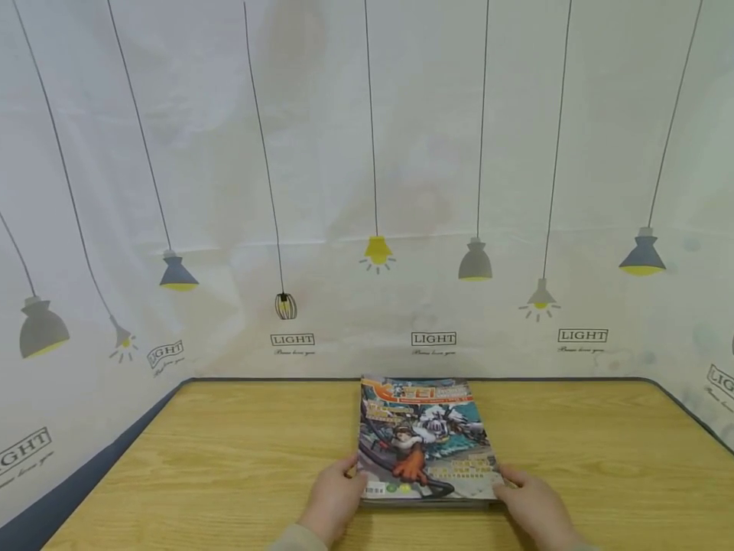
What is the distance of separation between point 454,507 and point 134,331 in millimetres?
627

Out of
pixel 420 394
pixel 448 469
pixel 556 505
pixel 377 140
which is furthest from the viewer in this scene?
pixel 420 394

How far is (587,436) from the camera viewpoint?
2.113ft

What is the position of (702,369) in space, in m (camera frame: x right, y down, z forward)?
(0.555, 0.173, 0.645)

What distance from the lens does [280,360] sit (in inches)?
32.38

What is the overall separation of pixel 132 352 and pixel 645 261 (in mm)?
949

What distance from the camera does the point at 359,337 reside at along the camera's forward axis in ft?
2.600

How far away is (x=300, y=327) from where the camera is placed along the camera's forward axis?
79.1 cm

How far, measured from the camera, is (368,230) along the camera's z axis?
716mm

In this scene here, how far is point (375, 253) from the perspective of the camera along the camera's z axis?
73.0cm

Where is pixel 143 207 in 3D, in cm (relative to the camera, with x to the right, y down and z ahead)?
(-40.1, -13.6, 68.1)

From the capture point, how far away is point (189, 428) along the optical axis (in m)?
0.704

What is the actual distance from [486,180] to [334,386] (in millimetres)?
542

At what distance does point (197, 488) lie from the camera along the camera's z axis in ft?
1.918

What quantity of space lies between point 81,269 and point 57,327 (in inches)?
4.37

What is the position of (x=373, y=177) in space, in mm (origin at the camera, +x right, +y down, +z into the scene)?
(11, -193, 683)

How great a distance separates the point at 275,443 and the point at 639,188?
31.41 inches

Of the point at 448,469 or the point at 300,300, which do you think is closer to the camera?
the point at 448,469

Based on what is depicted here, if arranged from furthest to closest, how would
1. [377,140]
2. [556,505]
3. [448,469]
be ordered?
[377,140] → [448,469] → [556,505]

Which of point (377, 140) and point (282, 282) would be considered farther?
point (282, 282)

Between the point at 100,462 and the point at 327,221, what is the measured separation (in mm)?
587

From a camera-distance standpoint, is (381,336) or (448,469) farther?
(381,336)

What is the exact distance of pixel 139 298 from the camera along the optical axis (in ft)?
2.304
